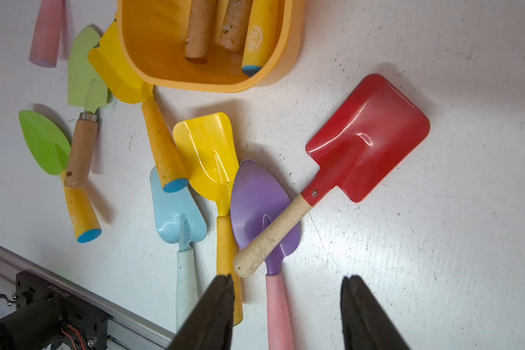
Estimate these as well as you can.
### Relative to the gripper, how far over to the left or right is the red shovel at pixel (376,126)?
6.8 cm right

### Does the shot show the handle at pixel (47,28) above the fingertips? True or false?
true

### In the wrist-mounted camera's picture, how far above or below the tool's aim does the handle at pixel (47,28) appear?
6.8 cm up

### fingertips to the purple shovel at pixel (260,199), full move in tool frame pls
3.5 cm left, 7.1 cm down, 14.4 cm forward

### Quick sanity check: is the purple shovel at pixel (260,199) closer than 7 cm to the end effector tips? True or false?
false

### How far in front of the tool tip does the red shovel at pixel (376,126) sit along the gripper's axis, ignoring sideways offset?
13.6 cm

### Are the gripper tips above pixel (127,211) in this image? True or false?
false

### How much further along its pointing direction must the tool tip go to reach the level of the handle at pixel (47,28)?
28.4 cm

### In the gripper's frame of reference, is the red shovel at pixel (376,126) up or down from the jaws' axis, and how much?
0.6 cm up

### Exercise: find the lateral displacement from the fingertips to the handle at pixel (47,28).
31.2 cm left

